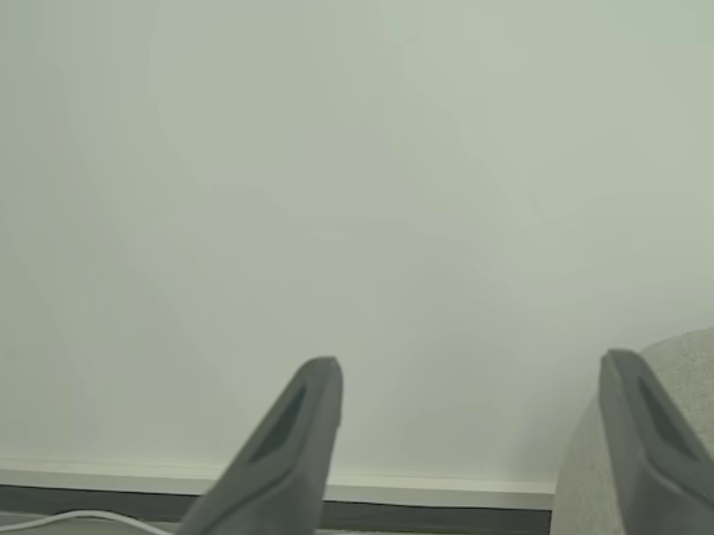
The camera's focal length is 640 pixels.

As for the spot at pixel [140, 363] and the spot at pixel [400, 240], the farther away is the spot at pixel [140, 363].
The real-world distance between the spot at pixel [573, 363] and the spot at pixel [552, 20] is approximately 28.3 cm.
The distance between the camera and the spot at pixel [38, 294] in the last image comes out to 64.3 cm.
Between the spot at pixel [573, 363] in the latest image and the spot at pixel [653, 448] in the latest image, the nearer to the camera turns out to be the spot at pixel [653, 448] in the latest image.
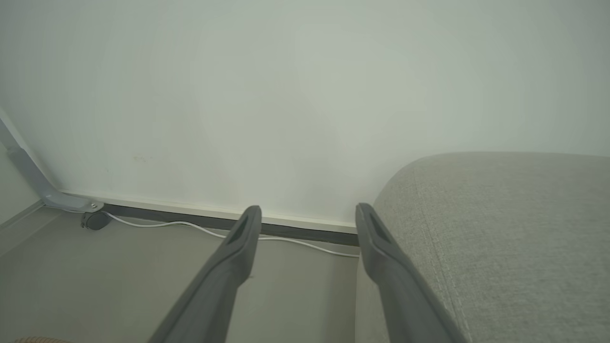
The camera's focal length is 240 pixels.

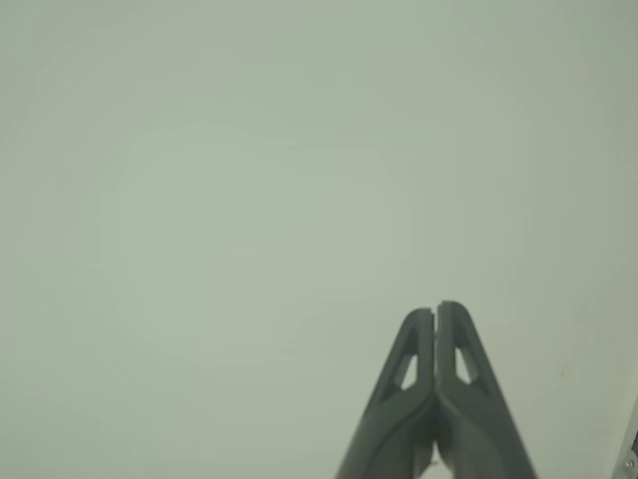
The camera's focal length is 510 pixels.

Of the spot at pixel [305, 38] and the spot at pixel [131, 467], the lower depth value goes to the spot at pixel [305, 38].
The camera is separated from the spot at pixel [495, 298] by 73.8 cm.
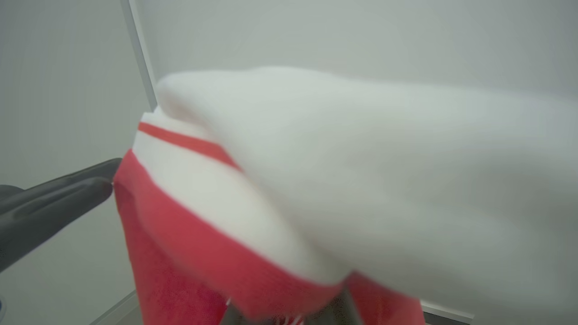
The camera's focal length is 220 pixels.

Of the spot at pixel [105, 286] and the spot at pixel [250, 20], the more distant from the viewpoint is the spot at pixel [105, 286].
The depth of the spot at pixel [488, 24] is 34.7 cm.
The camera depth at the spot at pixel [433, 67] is 40.8 cm.
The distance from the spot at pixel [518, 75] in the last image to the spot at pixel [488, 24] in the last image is 9.9 cm.
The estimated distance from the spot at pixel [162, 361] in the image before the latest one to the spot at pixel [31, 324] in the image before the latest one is 18.2 cm.
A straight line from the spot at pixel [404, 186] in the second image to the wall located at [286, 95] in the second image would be 28.1 cm long.
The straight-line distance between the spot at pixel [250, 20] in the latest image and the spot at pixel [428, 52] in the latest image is 41.8 cm.
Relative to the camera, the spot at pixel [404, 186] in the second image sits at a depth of 27.7 cm.
